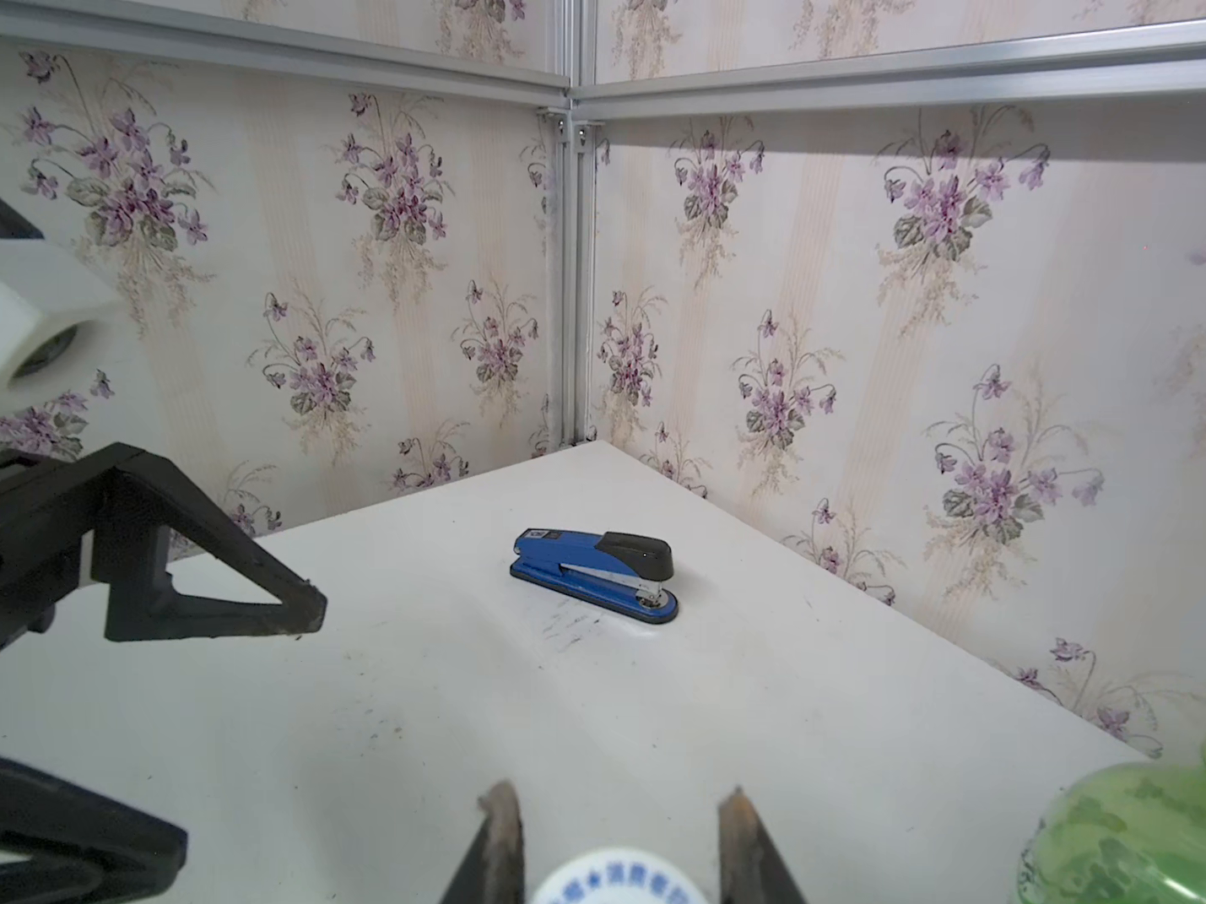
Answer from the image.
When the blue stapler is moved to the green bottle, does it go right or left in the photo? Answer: Right
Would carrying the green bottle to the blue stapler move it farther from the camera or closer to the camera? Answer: Farther
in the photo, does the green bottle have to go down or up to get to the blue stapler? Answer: Up
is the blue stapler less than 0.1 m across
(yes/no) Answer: Yes
